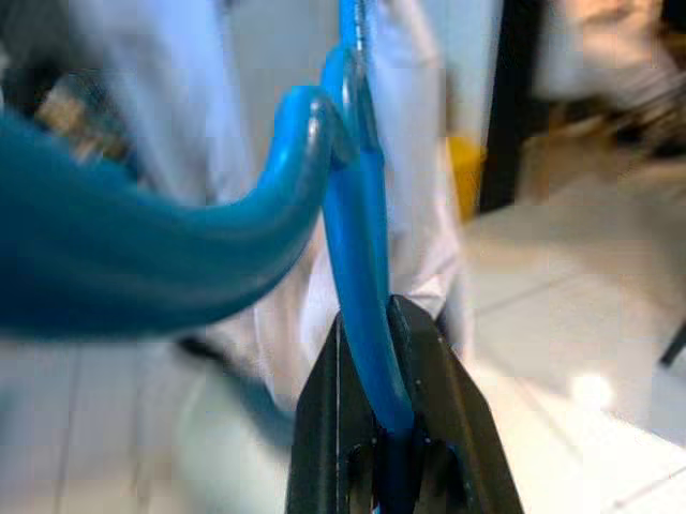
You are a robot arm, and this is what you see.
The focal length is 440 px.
Question: How far is point 107,252 from where the picture was taken (m)? Answer in a sentence.
Answer: It's roughly 0.048 m from the lens.

Question: Camera-to-point 89,468 range (m)? Tell me briefly.
Answer: Maybe 0.842 m.

Question: Who is nearer to the camera, point 160,488 or point 319,438? Answer in a sentence.
Answer: Point 319,438 is closer.

Question: From where this photo was taken, how far away is point 367,250 (m)? Tell me briefly.
Answer: About 0.064 m from the camera.

Question: Guess how far point 356,460 is from the lens. I need it in m. Answer in a sentence.
Answer: I'd estimate 0.064 m.

Question: Where along the depth axis is point 45,330, counting from the camera (m)? Answer in a sentence.
Answer: Point 45,330 sits about 0.052 m away.

Question: Checking: how far is point 89,468 from point 45,330 (m)? Answer in a sentence.
Answer: That's roughly 1.000 m.

